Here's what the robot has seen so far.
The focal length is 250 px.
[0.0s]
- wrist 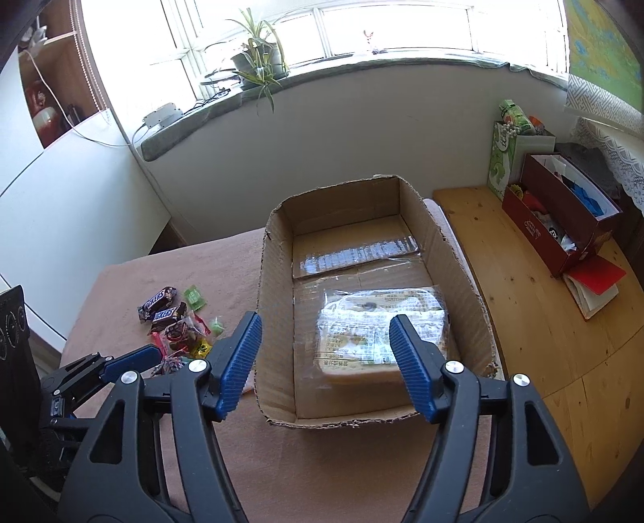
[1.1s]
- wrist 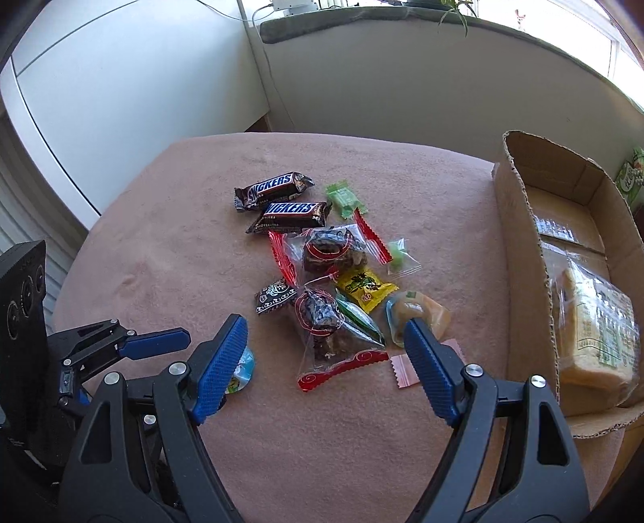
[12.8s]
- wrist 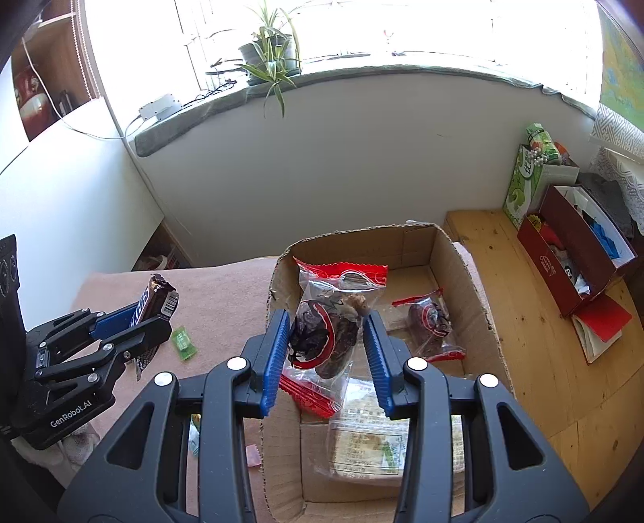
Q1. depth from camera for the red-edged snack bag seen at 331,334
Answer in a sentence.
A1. The distance from the camera to the red-edged snack bag seen at 331,334 is 4.1 inches.

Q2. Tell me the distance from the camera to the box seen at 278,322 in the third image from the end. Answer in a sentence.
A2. The box seen at 278,322 in the third image from the end lies at roughly 8.9 inches from the camera.

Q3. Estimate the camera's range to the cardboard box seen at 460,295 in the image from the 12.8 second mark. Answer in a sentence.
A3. The photo places the cardboard box seen at 460,295 in the image from the 12.8 second mark at a depth of 8.0 inches.

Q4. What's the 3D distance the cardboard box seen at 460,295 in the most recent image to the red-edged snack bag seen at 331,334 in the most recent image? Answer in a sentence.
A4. The 3D distance between the cardboard box seen at 460,295 in the most recent image and the red-edged snack bag seen at 331,334 in the most recent image comes to 6.2 inches.

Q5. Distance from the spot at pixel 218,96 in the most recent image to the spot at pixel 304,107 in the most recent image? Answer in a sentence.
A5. The vector from the spot at pixel 304,107 in the most recent image to the spot at pixel 218,96 in the most recent image has a length of 9.7 inches.

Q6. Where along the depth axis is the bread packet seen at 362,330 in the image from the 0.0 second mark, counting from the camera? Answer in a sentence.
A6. From where the picture was taken, the bread packet seen at 362,330 in the image from the 0.0 second mark is about 7.6 inches away.

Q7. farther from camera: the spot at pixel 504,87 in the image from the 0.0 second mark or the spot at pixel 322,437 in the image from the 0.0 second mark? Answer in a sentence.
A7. When the spot at pixel 504,87 in the image from the 0.0 second mark and the spot at pixel 322,437 in the image from the 0.0 second mark are compared by camera distance, the farther is the spot at pixel 504,87 in the image from the 0.0 second mark.

